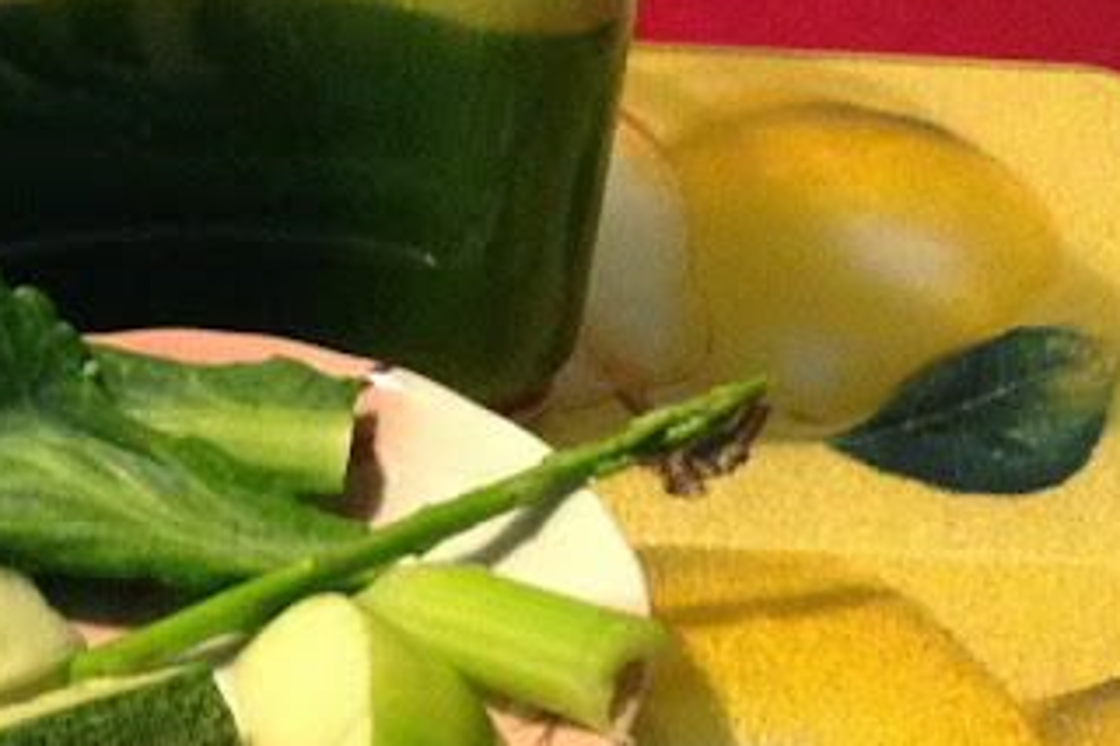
the asparagus spear at pixel [432, 527] length estimate: 11.0 centimetres
